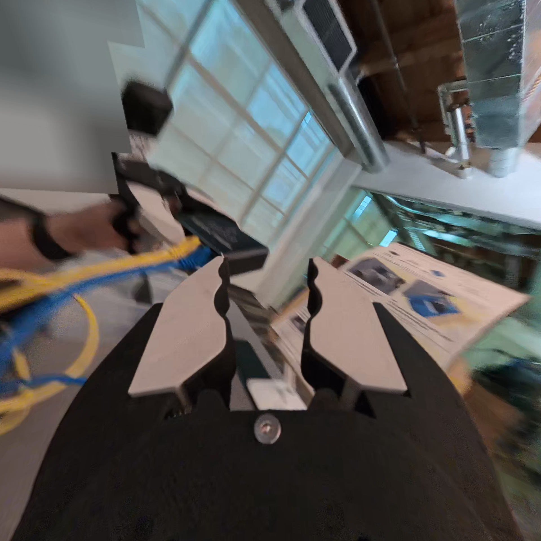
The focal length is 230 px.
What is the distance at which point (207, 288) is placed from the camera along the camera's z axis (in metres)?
0.100

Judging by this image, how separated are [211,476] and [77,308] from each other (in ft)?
1.623

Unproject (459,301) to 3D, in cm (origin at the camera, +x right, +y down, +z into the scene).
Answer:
(35.4, 5.8, 42.6)

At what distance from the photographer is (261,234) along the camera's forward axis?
3.666 m

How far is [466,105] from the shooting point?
1.839 metres

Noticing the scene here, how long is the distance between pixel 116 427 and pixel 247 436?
0.032 metres

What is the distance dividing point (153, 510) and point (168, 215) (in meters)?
0.212

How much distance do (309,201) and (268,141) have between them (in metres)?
1.128

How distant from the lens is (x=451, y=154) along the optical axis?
255.2cm

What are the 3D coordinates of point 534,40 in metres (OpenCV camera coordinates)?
(1.565, -1.364, 1.348)

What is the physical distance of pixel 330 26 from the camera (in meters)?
1.946

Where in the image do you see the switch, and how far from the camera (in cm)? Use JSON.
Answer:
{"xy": [225, 234], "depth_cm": 22.5}

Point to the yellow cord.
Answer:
(117, 263)

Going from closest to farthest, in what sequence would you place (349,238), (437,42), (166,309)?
(166,309) → (437,42) → (349,238)

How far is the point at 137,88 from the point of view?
20.7cm

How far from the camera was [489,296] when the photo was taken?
43.2 cm

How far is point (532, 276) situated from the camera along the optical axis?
3.910 metres

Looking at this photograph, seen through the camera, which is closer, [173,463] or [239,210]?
[173,463]

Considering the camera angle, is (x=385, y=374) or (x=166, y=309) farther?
(x=166, y=309)
